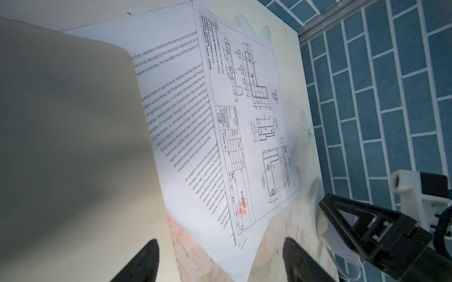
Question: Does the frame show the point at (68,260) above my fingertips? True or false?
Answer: False.

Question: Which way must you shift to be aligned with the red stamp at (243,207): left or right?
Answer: My answer: right.

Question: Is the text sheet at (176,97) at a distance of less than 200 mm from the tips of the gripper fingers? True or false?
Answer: True.

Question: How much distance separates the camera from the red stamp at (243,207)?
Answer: 224 mm, roughly.

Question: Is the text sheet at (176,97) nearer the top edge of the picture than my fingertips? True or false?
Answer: True.

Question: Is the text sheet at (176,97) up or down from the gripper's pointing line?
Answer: It's up.

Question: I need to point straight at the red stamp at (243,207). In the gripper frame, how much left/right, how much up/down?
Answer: The gripper should go 34 mm right and 78 mm down.

